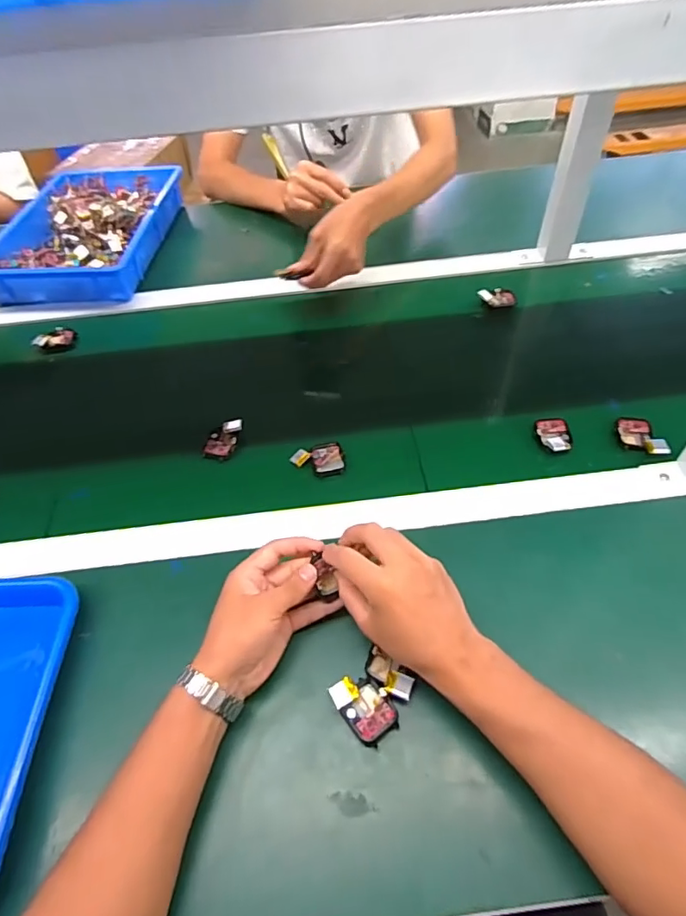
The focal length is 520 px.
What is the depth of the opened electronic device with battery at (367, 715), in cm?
43.0
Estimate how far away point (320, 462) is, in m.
0.59
